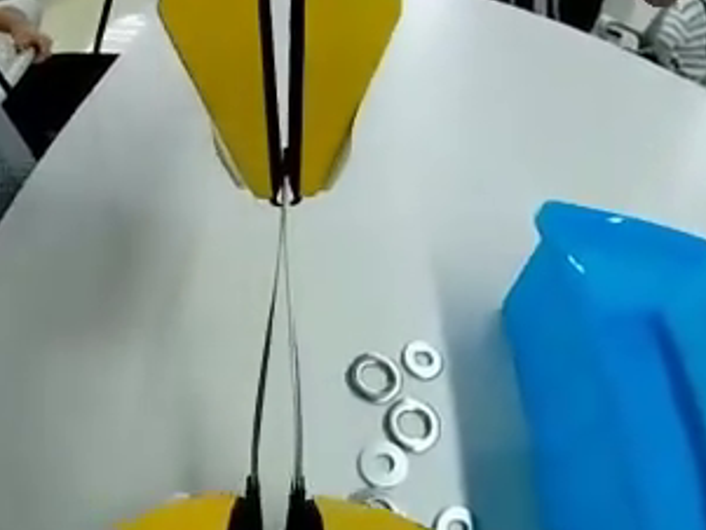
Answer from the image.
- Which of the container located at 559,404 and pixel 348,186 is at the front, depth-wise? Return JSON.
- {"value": "container located at 559,404"}
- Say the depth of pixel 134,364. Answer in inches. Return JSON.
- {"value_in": 5.9}
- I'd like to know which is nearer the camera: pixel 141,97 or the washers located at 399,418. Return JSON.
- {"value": "washers located at 399,418"}
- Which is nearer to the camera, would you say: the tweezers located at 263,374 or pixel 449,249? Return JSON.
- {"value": "tweezers located at 263,374"}
